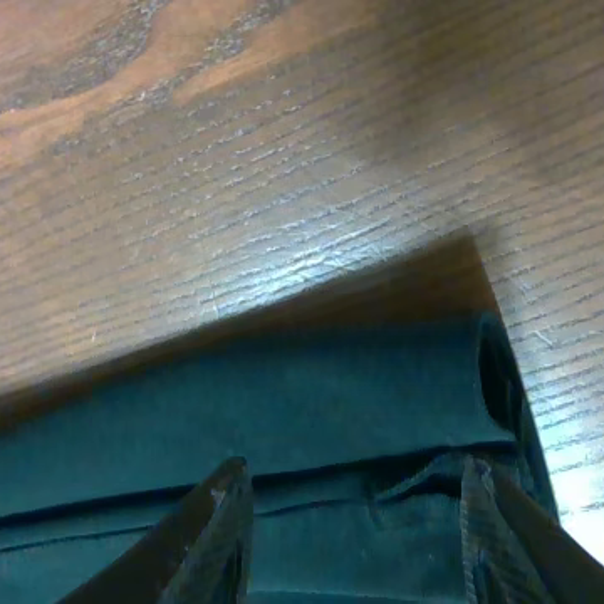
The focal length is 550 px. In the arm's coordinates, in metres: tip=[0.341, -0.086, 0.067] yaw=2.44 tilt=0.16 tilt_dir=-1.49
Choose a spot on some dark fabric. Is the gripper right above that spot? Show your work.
Dark fabric: pixel (344, 408)
Going straight down, the gripper lands at: (382, 349)
Gap right in the image ≈ -0.011 m
Gap up in the image ≈ -0.018 m
Image right, in the arm's axes = (cos(yaw), sin(yaw)) = (cos(2.44), sin(2.44)) = (-0.764, 0.645)
Image up, in the arm's axes = (-sin(yaw), cos(yaw)) = (-0.645, -0.764)
Move = gap right × image right + gap up × image up = -0.011 × (-0.764, 0.645) + (-0.018) × (-0.645, -0.764) = (0.020, 0.007) m
Goal = tip + move = (0.341, -0.086) + (0.020, 0.007) = (0.361, -0.079) m
Length of the move = √(0.020² + 0.007²) = 0.021 m
Lined up (within 0.02 m)? 0.021 ≥ 0.02, so no
